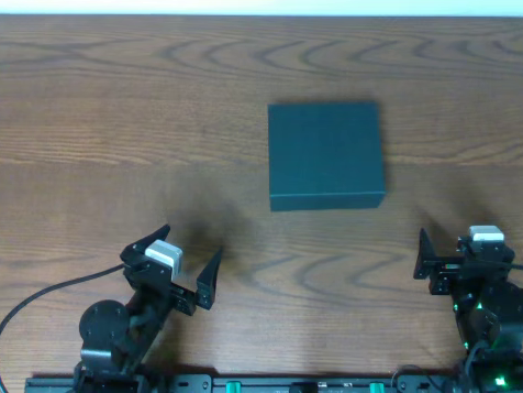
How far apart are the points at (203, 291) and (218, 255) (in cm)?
5.8
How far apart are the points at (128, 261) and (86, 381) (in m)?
0.167
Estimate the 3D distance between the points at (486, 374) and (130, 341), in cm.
44.4
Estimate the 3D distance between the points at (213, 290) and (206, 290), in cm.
4.7
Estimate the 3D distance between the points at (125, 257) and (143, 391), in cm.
18.3
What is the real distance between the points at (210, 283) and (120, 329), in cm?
14.2
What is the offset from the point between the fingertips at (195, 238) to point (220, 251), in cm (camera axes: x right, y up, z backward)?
4.1, -1.8, 1.9
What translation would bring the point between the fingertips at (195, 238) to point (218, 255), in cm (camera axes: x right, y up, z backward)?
3.8, -2.3, 2.7
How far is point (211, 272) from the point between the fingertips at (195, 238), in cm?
7.6
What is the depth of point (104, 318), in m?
0.581
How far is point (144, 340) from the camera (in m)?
0.651
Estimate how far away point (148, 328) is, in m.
0.656
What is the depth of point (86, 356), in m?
0.559
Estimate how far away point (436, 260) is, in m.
0.743
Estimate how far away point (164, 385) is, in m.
0.723
